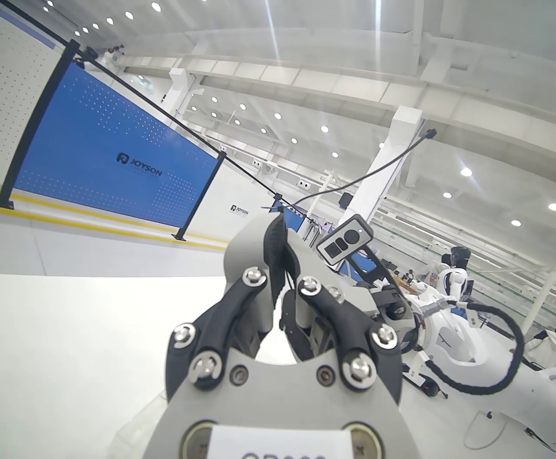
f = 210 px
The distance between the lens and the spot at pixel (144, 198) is 77.6 in.
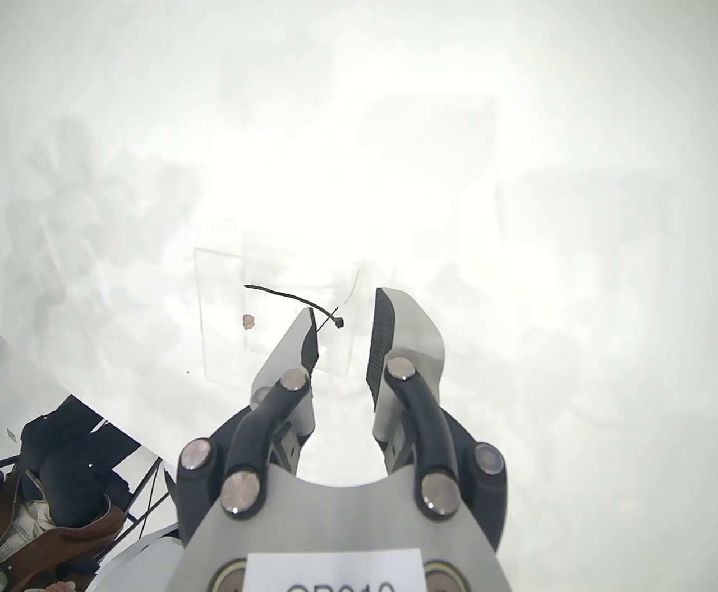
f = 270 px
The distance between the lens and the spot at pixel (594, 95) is 4.8 in.
